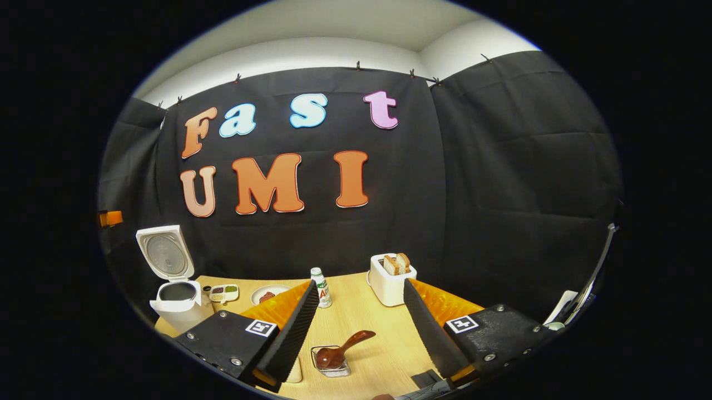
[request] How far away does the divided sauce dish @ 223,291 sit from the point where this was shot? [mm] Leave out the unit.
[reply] 564
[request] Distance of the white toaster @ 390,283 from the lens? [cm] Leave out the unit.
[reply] 50.3
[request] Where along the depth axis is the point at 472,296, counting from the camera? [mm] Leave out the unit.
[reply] 670
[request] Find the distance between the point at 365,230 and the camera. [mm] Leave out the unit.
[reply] 909
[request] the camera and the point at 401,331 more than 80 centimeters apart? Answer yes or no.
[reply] no
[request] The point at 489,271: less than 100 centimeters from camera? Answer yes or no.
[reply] yes
